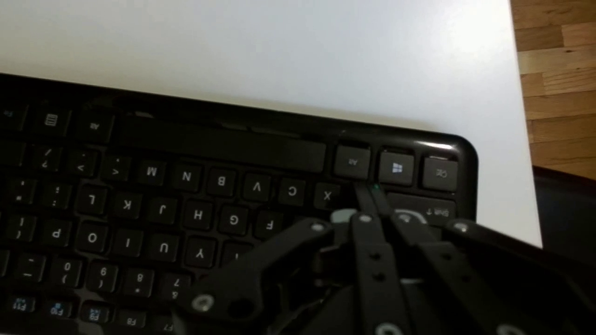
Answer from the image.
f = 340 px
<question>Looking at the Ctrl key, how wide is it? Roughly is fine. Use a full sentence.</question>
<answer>To fit around the Ctrl key, the fingers should spread 2 cm.</answer>
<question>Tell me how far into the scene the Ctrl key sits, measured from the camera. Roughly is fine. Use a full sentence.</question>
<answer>The Ctrl key is at a depth of 18 cm.</answer>
